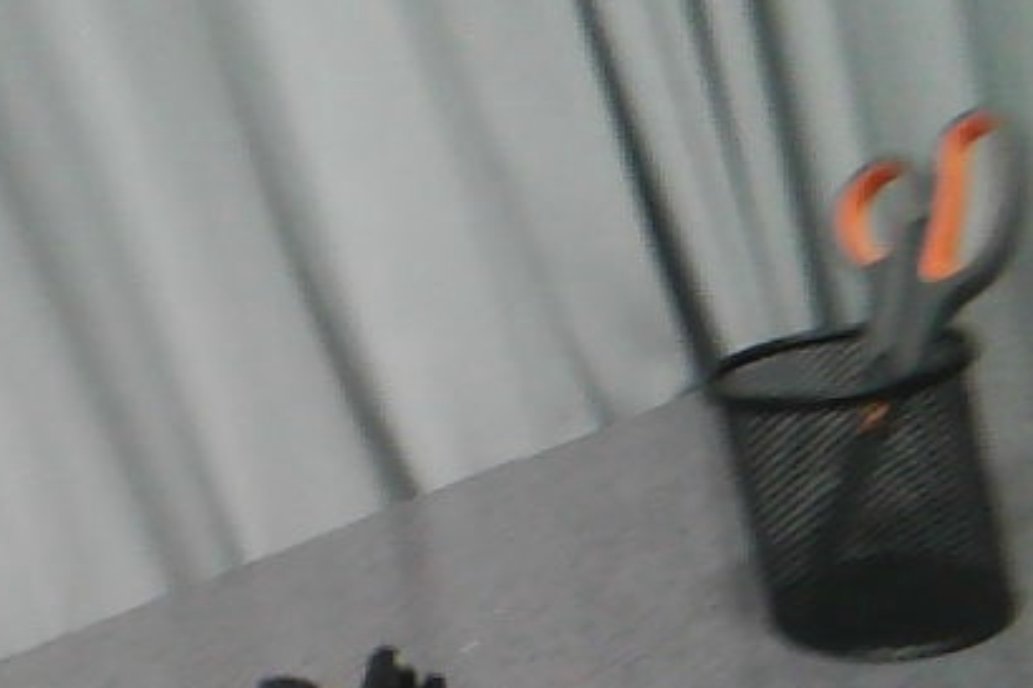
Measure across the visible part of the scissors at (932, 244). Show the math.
Real size ≈ 5.7 cm
Opposite edges: (856, 261), (1018, 226)
Size in pixels = √((1018 - 856)² + (261 - 226)²) = 166 px
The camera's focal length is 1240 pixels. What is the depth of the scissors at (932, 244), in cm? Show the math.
Depth = focal length × real size / size in pixels = 1240 × 5.7 / 166 = 42.6 cm
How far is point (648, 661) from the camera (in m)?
0.45
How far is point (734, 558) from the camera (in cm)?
52.2
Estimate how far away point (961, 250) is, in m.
0.43
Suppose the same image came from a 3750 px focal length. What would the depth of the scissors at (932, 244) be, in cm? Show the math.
Depth = focal length × real size / size in pixels = 3750 × 5.7 / 166 = 128.8 cm
